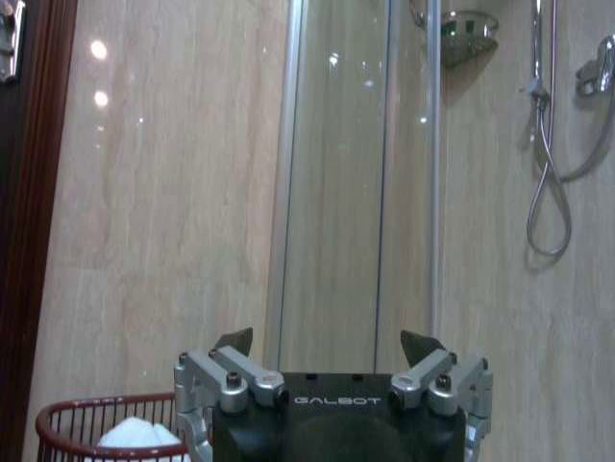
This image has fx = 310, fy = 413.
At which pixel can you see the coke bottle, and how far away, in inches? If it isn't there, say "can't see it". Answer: can't see it
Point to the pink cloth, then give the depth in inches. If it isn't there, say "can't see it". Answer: can't see it
At which pixel can you see the hamper, and how far away, in inches? If it isn't there, say "can't see it". Answer: (63, 420), 24.2 in
